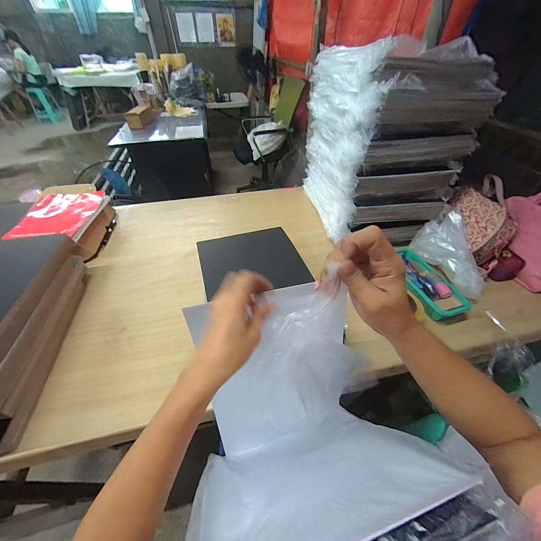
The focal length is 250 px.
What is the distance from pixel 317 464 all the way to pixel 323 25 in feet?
8.227

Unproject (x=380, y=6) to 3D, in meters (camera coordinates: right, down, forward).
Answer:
(0.638, -1.534, 1.442)

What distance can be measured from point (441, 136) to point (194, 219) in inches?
32.18

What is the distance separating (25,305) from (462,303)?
37.16 inches

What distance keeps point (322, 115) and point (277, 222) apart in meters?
0.373

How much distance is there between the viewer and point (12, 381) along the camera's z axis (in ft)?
1.453

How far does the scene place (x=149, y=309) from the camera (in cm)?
64.1

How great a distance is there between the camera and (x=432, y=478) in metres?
0.237

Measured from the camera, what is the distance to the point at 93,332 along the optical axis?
0.595 metres

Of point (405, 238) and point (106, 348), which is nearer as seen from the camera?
point (106, 348)

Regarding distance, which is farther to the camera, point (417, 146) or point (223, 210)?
point (223, 210)

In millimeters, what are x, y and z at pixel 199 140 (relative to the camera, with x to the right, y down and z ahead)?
(-670, -1236, 2350)

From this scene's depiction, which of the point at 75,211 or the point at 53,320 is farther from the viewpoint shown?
the point at 75,211

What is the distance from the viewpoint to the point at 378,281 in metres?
0.233

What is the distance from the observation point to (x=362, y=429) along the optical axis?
399 millimetres

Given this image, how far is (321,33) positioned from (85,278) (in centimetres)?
227.3

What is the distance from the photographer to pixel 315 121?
2.775 feet

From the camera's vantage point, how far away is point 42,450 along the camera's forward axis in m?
0.405

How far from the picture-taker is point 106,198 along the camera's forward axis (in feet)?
3.045

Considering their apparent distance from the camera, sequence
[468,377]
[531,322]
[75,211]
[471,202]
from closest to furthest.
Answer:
[468,377] → [531,322] → [471,202] → [75,211]

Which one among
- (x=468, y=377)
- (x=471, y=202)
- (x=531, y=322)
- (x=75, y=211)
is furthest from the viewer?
(x=75, y=211)

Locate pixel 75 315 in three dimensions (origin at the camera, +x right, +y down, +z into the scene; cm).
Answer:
(-49.5, 11.5, 62.9)

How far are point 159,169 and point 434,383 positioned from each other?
2.723 meters
